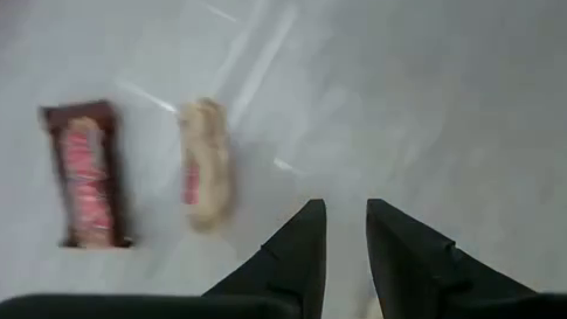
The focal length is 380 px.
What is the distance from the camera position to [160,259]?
23.9cm

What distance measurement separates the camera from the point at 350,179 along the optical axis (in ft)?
0.814

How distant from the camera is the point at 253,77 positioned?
245 mm

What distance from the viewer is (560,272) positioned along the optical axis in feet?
0.843

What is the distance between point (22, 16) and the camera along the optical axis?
0.235 meters

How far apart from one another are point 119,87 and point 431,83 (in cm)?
20.3

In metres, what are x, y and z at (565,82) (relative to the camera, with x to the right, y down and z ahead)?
(0.208, -0.057, 0.261)

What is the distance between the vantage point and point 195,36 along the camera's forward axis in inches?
9.56

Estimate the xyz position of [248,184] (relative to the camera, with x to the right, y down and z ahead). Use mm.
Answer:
(-22, 15, 243)

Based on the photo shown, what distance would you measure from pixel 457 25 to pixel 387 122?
87 mm

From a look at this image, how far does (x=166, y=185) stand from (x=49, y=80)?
93mm

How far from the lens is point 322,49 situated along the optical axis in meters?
0.248

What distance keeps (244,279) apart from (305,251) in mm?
14

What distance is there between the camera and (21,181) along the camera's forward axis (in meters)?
0.234

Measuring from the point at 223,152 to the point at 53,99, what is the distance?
107 mm

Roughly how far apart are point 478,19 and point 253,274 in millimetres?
268

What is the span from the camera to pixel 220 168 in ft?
0.742

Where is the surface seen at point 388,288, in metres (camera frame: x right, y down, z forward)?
(0.025, 0.031, 0.088)
